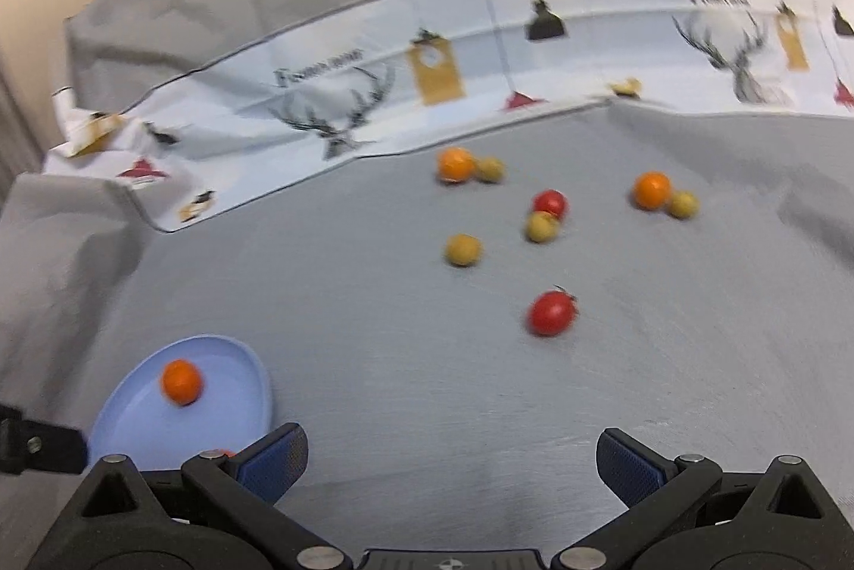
Planning a pinch grasp on the red tomato at (554, 310): how wide is it?
Approximately 1.2in.
Please report the distance between the lens and the red tomato at (554, 310).
Roughly 11.8in.
